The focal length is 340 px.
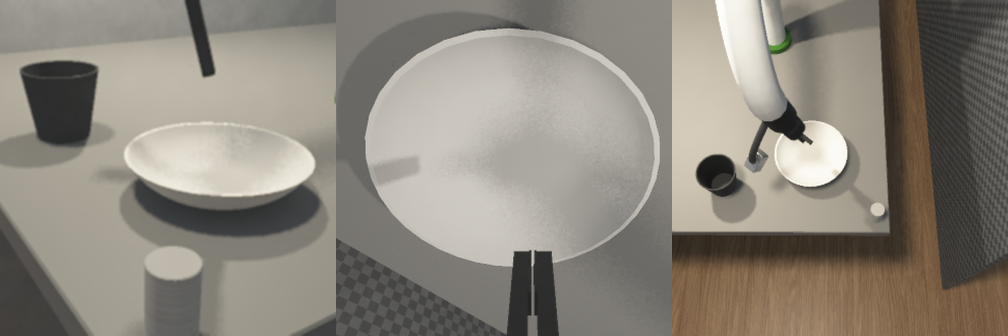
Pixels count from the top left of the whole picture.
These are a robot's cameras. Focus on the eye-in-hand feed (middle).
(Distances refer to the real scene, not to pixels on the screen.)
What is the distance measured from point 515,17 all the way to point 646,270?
0.816 ft

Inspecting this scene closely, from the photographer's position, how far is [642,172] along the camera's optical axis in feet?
0.656

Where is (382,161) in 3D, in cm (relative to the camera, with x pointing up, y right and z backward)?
(0.4, -7.2, -20.6)

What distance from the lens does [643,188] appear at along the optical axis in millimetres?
203

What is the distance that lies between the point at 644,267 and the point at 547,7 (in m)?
0.240

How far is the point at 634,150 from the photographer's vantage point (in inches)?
7.76

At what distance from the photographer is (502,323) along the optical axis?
0.372 metres

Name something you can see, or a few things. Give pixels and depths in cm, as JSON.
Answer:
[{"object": "bowl", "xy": [512, 146], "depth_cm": 22.5}]

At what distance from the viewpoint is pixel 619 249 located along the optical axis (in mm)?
287

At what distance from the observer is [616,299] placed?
335 mm

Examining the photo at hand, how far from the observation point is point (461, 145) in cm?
22.7

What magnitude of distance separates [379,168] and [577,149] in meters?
0.125

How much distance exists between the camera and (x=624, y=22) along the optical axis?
178mm

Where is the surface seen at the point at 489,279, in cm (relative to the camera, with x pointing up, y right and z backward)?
(-10.8, -1.4, -32.4)
